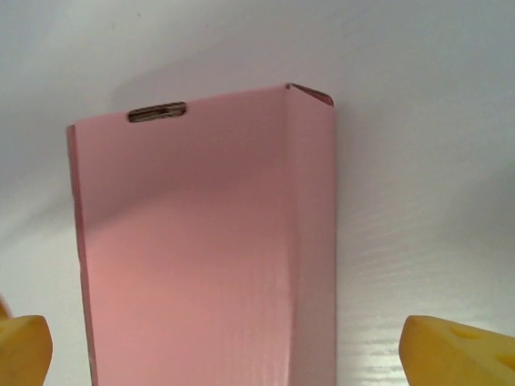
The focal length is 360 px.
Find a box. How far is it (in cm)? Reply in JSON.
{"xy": [207, 269], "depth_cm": 11.9}
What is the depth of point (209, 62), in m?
0.159
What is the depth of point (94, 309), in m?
0.152
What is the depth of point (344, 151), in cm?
13.0
